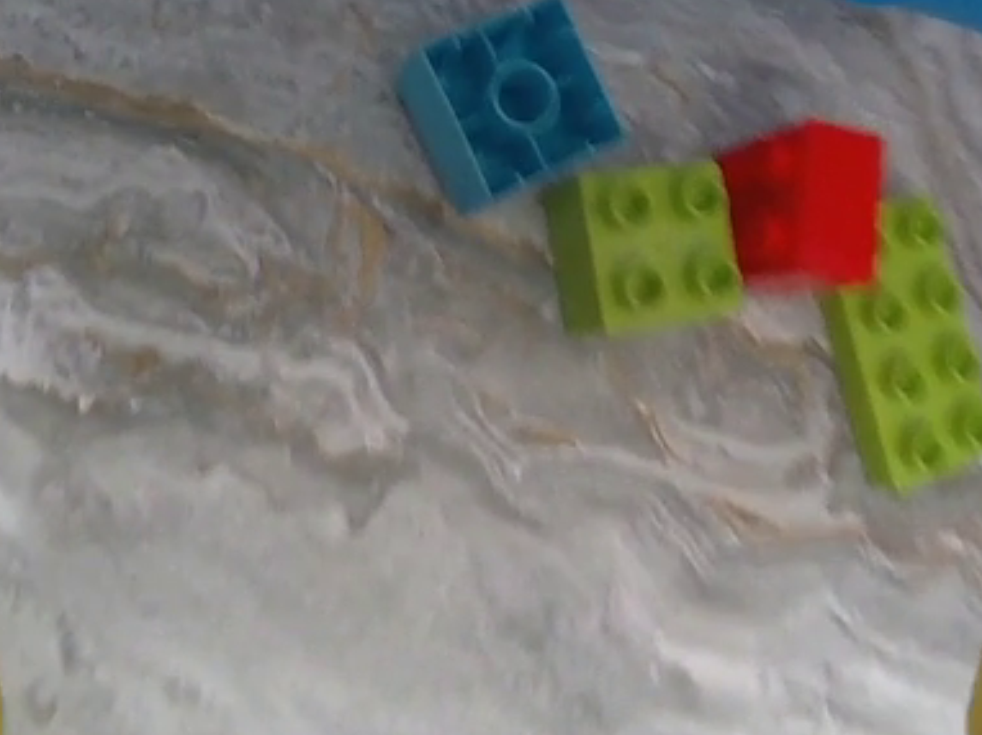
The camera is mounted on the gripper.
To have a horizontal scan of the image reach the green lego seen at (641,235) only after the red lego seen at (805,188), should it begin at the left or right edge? right
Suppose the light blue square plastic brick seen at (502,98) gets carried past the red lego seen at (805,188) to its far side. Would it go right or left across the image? right
